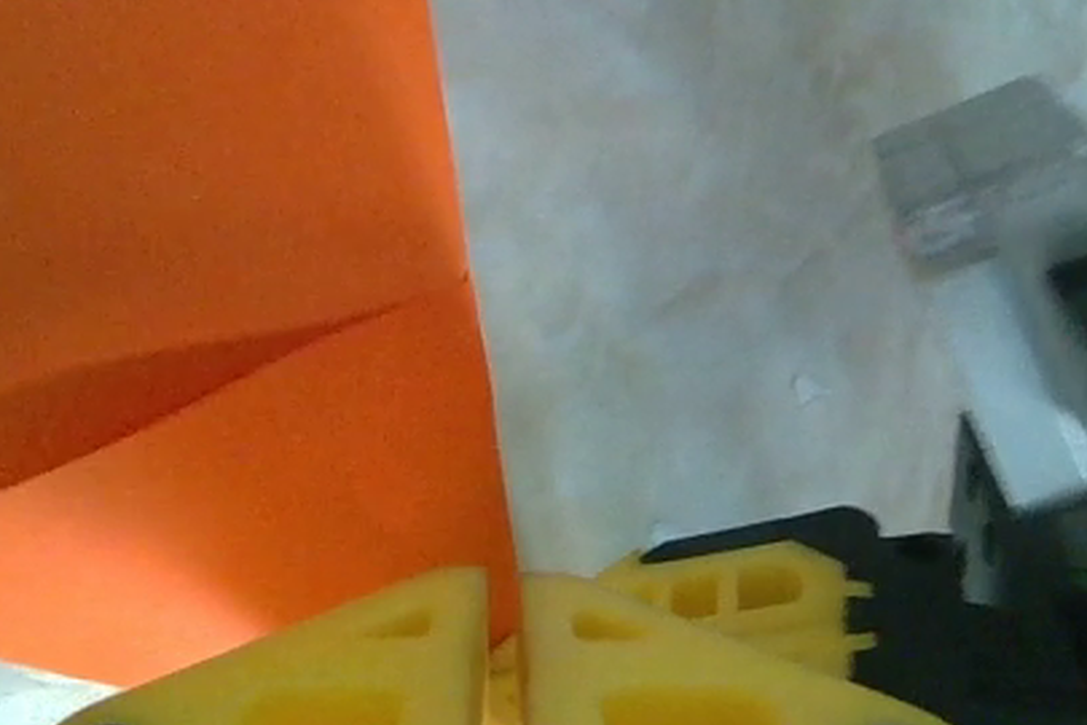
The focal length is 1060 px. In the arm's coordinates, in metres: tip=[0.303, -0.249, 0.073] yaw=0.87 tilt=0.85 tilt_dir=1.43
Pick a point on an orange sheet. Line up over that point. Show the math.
Orange sheet: pixel (68, 350)
Where the gripper would land: (203, 495)
Offset right in the picture ~ -0.016 m
Offset up in the picture ~ 0.019 m
Picture right, in the arm's axes = (cos(yaw), sin(yaw)) = (cos(0.87), sin(0.87)) = (0.645, 0.764)
Picture up, in the arm's axes = (-sin(yaw), cos(yaw)) = (-0.764, 0.645)
Move = offset right * picture right + offset up * picture up = -0.016 * (0.645, 0.764) + 0.019 * (-0.764, 0.645) = (-0.025, 0.000) m
New position = tip + move = (0.303, -0.249) + (-0.025, 0.000) = (0.278, -0.249) m
Length of the move = sqrt((-0.025)**2 + 0.000**2) = 0.025 m
Already lined up (within 0.02 m)? 0.025 >= 0.02, so no
